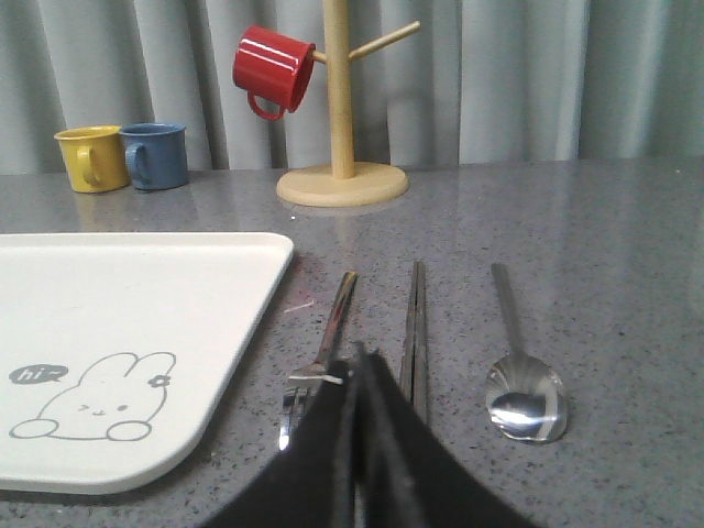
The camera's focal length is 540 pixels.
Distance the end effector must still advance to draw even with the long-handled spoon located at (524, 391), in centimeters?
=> Still 12.0 cm.
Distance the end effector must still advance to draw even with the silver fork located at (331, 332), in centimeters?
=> Still 18.7 cm.
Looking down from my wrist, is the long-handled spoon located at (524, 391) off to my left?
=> no
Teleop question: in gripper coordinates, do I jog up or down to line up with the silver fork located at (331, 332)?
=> You'd move down.
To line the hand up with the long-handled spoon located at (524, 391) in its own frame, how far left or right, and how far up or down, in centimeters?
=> It's 7.9 cm right and 8.1 cm down.
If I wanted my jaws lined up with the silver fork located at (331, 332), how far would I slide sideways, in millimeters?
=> Roughly 15 mm left.
